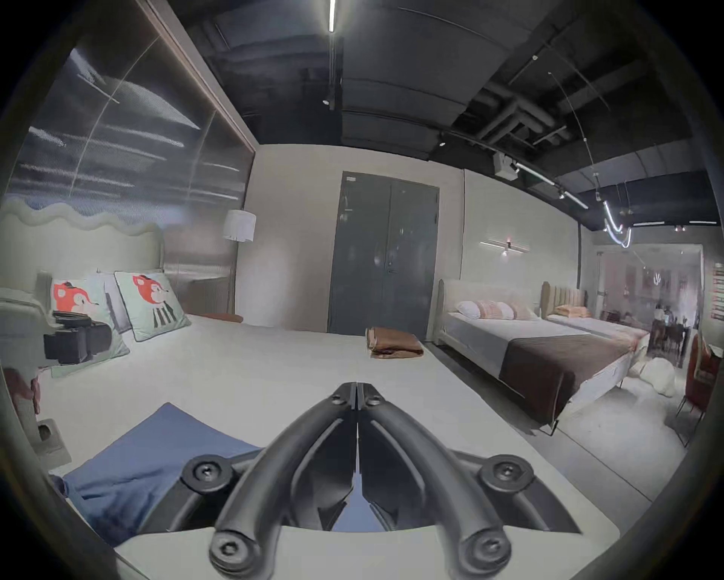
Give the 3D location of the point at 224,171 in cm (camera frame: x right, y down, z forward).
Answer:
(-162.8, -140.5, 194.0)

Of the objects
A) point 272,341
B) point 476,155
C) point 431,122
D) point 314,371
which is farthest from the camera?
point 476,155

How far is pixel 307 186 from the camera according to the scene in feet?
8.826

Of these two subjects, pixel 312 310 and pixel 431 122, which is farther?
pixel 312 310

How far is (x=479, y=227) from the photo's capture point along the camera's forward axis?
9.733 ft

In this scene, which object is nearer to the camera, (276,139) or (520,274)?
(276,139)

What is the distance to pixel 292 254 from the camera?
2741 millimetres

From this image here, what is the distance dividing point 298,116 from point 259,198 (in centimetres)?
150.6

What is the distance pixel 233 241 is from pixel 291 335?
208.1cm

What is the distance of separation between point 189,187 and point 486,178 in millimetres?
4103

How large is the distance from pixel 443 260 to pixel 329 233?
5.457 feet

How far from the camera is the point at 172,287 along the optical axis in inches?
55.60

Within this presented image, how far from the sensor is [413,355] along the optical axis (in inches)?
40.14

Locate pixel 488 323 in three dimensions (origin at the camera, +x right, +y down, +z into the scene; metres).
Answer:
(1.424, 0.364, 2.143)

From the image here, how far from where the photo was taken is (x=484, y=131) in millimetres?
2443

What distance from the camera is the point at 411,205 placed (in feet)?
9.374

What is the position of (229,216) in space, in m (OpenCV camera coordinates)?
(-1.378, -0.778, 1.871)

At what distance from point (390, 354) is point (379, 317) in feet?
6.476

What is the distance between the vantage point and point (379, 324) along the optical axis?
2971 millimetres

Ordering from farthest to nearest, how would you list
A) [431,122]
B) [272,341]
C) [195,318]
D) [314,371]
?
[431,122], [195,318], [272,341], [314,371]

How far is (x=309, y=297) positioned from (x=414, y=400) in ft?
7.778

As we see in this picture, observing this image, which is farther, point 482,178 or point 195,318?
point 482,178

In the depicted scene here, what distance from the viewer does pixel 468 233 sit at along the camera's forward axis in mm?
2963
